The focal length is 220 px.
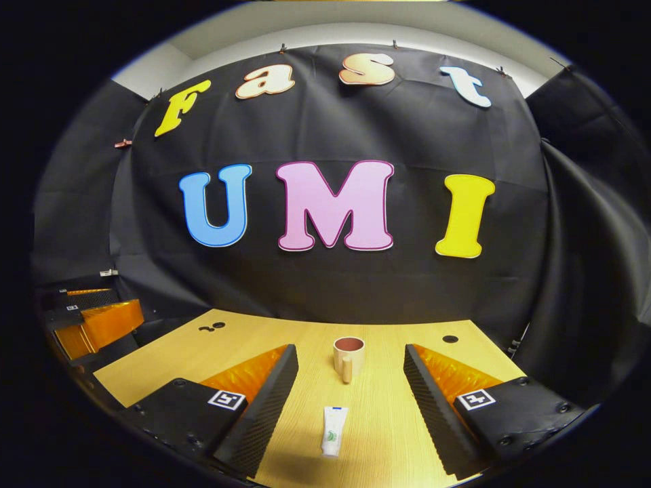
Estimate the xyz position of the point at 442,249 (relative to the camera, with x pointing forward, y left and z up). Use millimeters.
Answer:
(617, -370, -19)

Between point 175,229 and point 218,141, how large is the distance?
40.5cm

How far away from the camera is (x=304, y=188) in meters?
0.635

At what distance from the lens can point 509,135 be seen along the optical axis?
0.479 meters

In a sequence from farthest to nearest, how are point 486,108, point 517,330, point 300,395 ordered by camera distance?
point 517,330, point 486,108, point 300,395

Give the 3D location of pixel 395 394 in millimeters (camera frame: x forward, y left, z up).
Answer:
(360, -147, -388)

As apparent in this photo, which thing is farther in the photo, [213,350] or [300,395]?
[213,350]

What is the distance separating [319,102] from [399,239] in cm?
58.2

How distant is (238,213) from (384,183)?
477mm

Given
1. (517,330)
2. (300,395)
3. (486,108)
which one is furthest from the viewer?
(517,330)

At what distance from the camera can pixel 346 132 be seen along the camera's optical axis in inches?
23.10

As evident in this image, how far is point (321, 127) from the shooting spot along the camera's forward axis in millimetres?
592

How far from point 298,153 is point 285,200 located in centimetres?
17.2

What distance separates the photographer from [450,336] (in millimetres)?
587

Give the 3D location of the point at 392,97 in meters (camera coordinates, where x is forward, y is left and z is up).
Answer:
(0.531, -0.201, 0.551)

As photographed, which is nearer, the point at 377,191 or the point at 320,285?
the point at 377,191

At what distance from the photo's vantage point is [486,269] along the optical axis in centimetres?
59.8

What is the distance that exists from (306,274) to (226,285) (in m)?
0.346

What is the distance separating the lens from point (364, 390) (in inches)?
15.36

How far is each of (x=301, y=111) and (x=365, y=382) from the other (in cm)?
90.9

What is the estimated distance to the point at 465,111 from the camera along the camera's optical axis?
49.8 centimetres

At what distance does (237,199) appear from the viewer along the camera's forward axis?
665mm
